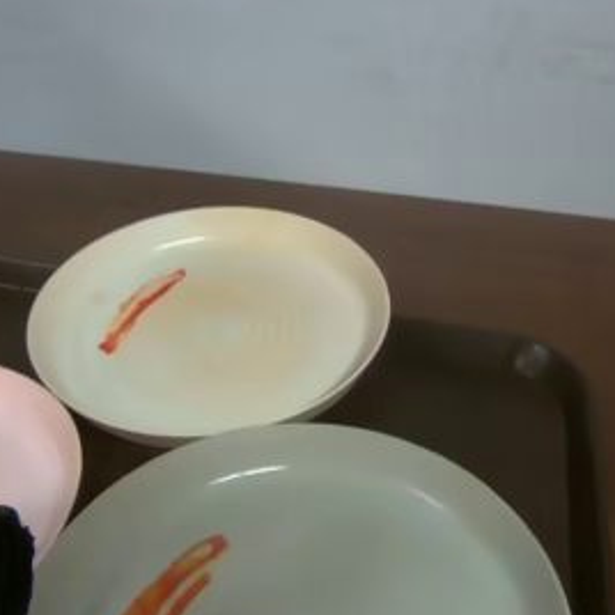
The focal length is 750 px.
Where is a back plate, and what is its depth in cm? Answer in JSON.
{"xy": [212, 320], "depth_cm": 42.4}
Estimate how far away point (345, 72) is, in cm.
59.0
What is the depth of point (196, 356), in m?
0.400
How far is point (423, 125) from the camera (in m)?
0.601
